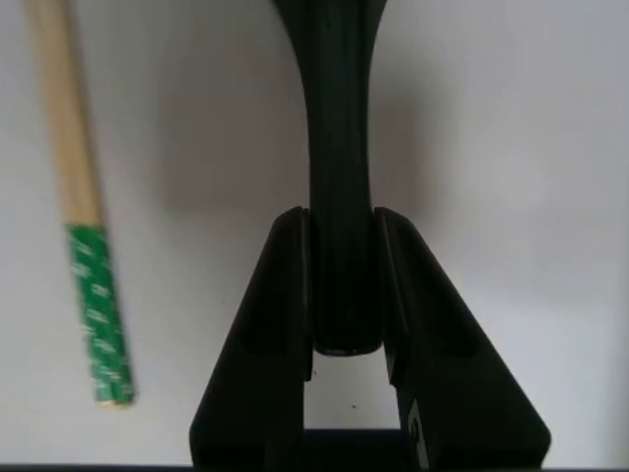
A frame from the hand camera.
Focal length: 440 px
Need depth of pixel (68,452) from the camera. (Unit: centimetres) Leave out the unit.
19.8
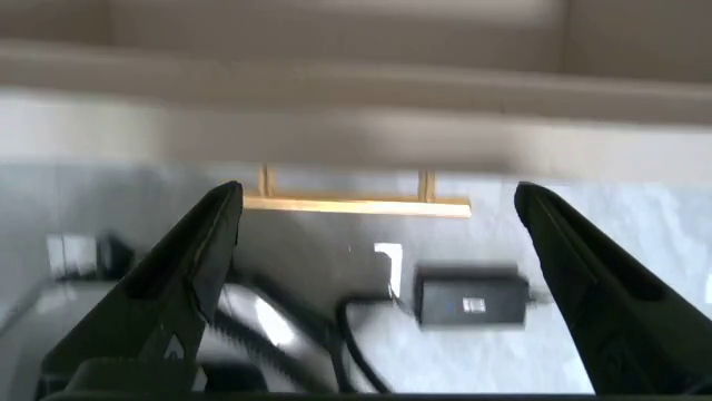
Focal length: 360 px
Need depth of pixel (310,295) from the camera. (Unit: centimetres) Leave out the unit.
69.1
